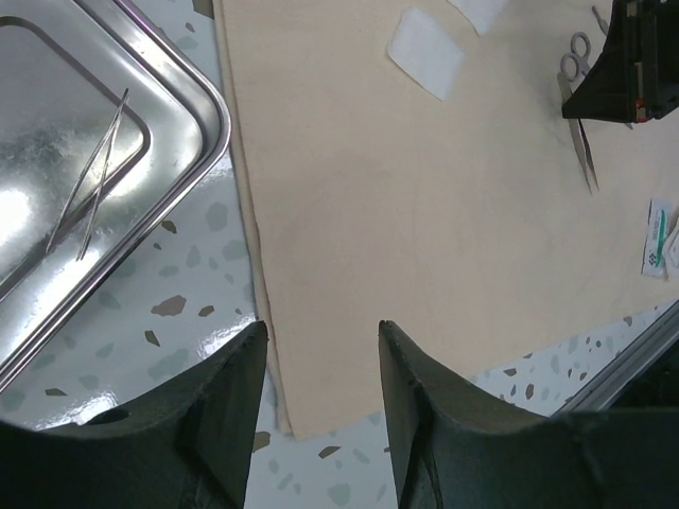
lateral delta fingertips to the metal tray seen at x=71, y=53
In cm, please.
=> 14.4 centimetres to the left
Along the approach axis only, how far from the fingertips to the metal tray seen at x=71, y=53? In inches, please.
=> 6.2 inches
